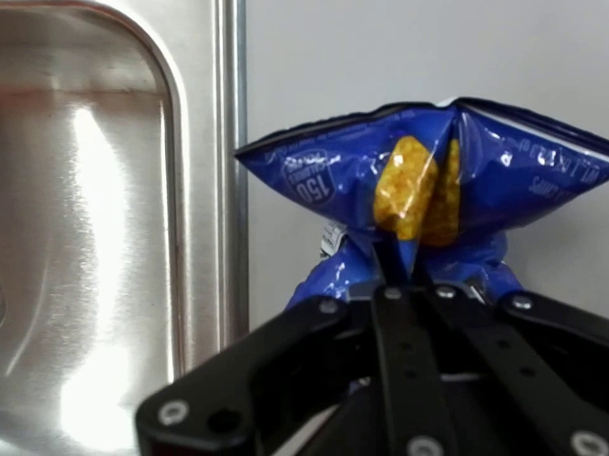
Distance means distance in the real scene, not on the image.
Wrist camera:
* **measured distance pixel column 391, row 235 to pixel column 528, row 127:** 51 mm
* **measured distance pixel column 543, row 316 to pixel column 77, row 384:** 355 mm
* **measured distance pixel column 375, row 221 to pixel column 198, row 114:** 110 mm
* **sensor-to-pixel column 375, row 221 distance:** 143 mm
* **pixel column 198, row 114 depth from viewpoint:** 211 mm
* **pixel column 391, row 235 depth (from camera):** 142 mm
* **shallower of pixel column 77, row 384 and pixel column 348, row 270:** pixel column 348, row 270
